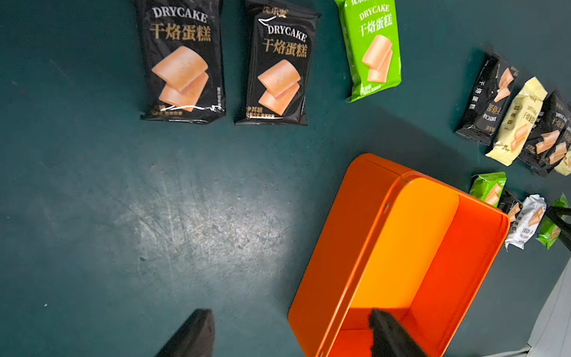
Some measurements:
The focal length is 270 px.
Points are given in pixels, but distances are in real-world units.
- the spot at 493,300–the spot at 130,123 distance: 57.1 cm
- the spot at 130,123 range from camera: 15.9 cm
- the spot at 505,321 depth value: 49.8 cm
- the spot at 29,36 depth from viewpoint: 13.2 cm
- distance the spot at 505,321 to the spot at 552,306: 18.8 cm
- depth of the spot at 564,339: 55.6 cm
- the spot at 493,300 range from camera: 44.2 cm
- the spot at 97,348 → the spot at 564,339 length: 84.6 cm
